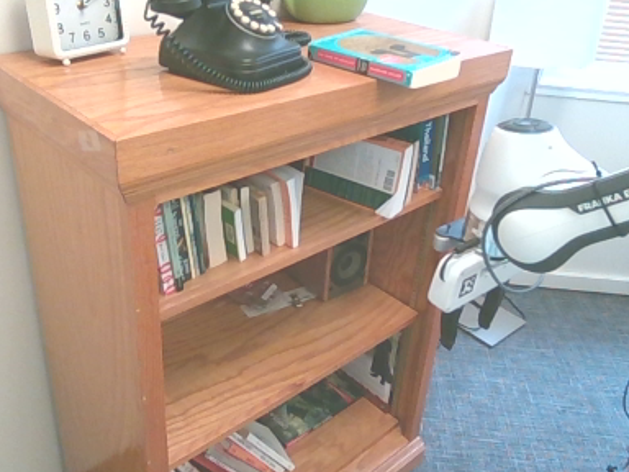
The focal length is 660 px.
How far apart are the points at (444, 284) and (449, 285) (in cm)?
0.8
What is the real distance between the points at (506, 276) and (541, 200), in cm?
26.5
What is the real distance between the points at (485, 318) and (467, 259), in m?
0.189
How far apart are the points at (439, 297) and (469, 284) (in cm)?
4.6
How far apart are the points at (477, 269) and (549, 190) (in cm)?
19.6
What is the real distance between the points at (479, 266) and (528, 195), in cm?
18.3
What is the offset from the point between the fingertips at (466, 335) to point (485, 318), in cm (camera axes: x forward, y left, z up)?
1.2, -3.4, 2.3
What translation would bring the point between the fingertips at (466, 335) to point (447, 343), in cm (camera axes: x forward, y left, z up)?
-3.5, 3.7, -0.5
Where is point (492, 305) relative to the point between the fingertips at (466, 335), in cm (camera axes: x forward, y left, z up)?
-0.6, -3.8, 4.5
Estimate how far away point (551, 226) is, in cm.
70.3
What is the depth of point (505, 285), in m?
0.979
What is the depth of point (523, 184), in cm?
81.4
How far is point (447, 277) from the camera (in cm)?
86.3
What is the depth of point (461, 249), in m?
0.860
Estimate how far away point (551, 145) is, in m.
0.789
